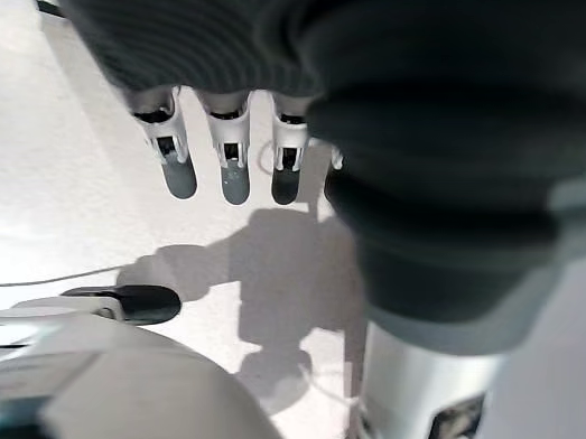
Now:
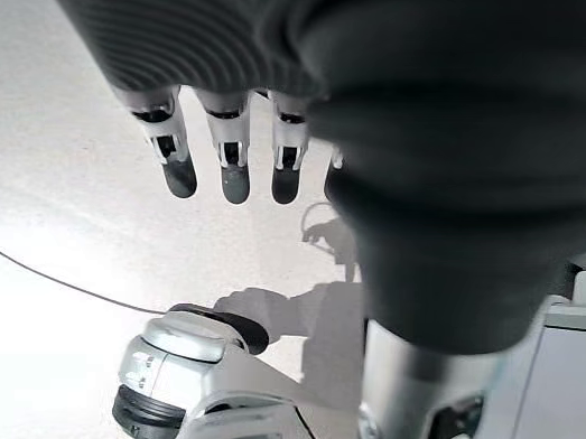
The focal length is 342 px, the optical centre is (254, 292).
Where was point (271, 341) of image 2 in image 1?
[185, 300]
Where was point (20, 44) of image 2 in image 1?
out of view
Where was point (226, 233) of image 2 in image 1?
[94, 199]
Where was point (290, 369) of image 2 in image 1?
[211, 321]
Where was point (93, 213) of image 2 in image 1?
out of view
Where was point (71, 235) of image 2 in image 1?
out of view
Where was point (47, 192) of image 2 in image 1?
out of view
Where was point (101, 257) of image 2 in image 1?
out of view
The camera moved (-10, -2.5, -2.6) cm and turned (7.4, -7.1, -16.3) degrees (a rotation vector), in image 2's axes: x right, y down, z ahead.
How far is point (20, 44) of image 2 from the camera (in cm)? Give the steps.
Match in image 1: out of view, so can't triangulate
Depth by eye ≈ 60.1 cm
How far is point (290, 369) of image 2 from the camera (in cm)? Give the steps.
Match in image 1: (211, 321)
Lens distortion: small
With the camera's turn undone = (211, 321) rotated by (-7.4, 7.1, 16.3) degrees = (240, 358)
Disparity in x = 240 - 290 = -50 px
Pixels from centre = 240 - 254 = -14 px
Depth = (focal length * move right - pixels from centre * move ahead) / disparity = (342 * (-10) - (-14) * (-2.6)) / (-50) = (-3420 - 36.4) / (-50) = -3456.4 / (-50) = 69.1 cm
